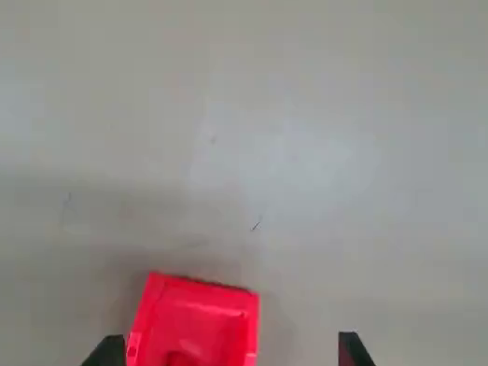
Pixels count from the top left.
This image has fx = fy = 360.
Q1. Can you tell me the distance from the gripper's fingers to the red bin at (235, 356)?
Options: 13.1 in | 8.6 in | 19.8 in
A1. 8.6 in

